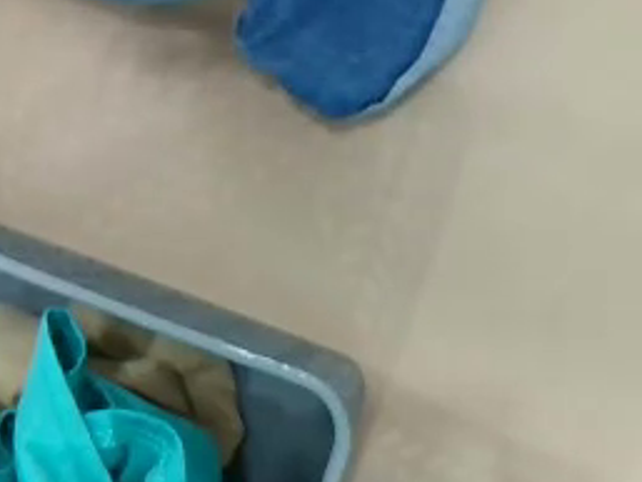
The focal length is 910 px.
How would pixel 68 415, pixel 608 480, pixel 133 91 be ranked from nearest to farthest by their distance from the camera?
pixel 68 415, pixel 608 480, pixel 133 91

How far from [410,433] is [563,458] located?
0.253ft

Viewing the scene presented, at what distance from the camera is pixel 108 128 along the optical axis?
0.467m

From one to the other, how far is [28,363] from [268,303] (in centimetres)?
12.8

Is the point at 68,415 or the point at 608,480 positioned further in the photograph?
the point at 608,480

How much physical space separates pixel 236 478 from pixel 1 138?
0.734 feet

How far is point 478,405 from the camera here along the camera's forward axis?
43.6 cm

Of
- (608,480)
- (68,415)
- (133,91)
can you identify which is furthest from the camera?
(133,91)

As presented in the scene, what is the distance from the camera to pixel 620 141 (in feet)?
1.388

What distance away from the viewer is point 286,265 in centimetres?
45.2

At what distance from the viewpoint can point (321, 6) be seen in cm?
39.1

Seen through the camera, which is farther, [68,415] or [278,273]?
[278,273]

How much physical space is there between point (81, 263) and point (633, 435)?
283 millimetres

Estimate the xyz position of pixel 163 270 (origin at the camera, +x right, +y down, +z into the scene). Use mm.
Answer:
(-81, 15, 463)

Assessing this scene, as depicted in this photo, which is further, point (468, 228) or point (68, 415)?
point (468, 228)

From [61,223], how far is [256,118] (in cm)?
12.0

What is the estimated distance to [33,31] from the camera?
47.4cm

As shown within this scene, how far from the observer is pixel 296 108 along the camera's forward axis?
45.0cm

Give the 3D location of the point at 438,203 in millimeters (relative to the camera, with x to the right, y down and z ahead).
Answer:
(57, -18, 439)

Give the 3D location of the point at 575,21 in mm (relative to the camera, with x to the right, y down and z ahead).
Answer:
(125, -108, 426)

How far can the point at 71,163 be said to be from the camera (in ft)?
1.545

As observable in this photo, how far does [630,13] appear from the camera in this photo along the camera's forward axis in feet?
1.382

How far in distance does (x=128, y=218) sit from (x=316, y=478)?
0.165 metres
